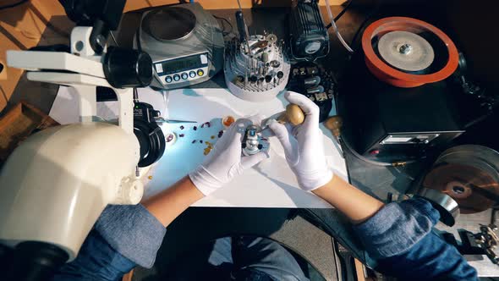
- In this picture, how far from the camera is the white latex glove at (304, 145)?
- Somewhere near 23.3 inches.
- Verify: width of the digital scale at (181, 45) > 4.7 inches?
- yes
- In the real world, how long is the orange polishing wheel at (408, 52)?
- Somewhere around 7.0 inches.
- depth of the digital scale at (181, 45)
- The digital scale at (181, 45) sits about 26.3 inches away.
